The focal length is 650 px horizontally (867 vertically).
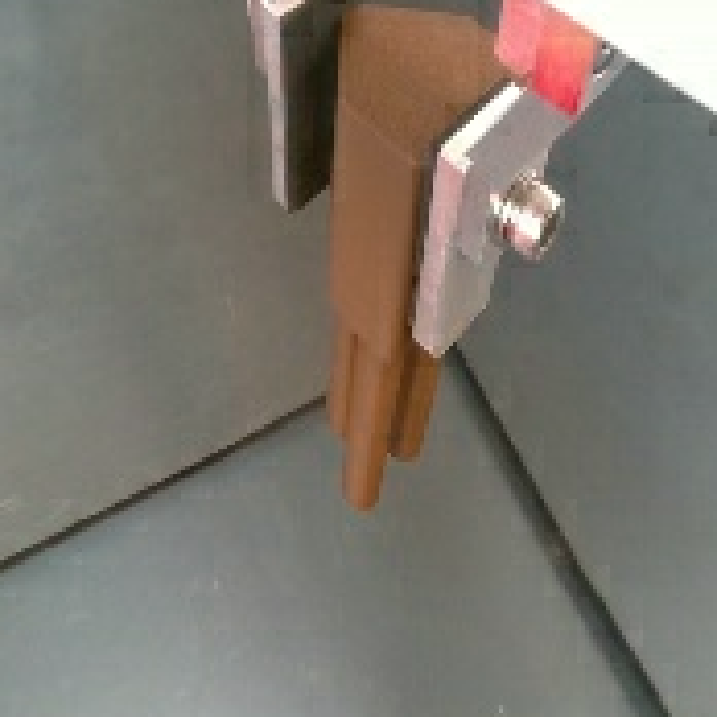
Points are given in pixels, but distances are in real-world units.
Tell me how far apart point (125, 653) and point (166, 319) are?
10.8 centimetres

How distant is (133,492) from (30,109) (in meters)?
0.13

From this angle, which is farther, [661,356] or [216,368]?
[216,368]

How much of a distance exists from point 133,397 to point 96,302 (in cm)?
3.5

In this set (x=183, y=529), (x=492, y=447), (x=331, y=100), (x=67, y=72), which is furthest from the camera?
(x=492, y=447)

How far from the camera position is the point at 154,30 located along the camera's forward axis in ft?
0.89

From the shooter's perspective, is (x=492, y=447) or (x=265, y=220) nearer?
(x=265, y=220)

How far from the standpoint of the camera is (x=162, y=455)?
0.29 metres

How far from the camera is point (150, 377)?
0.932ft

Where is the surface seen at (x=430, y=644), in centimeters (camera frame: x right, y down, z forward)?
(3.0, 9.0, 27.1)

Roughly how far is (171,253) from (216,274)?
0.02 metres

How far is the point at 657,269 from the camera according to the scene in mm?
276

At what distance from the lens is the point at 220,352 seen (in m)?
0.29

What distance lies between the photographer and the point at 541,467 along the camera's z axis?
29.3cm

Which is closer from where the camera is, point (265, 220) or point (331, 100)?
point (331, 100)

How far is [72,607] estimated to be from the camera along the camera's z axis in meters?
0.27

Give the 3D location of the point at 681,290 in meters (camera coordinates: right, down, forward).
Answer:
(0.133, -0.021, 0.269)

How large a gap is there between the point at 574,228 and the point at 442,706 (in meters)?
0.17

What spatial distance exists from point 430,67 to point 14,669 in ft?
0.81

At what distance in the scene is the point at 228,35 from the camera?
28.1 centimetres

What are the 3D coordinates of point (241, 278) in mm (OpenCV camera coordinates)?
(-54, -27, 294)

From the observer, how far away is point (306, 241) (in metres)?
0.30

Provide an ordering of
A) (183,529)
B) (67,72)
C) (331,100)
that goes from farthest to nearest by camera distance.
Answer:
1. (183,529)
2. (67,72)
3. (331,100)
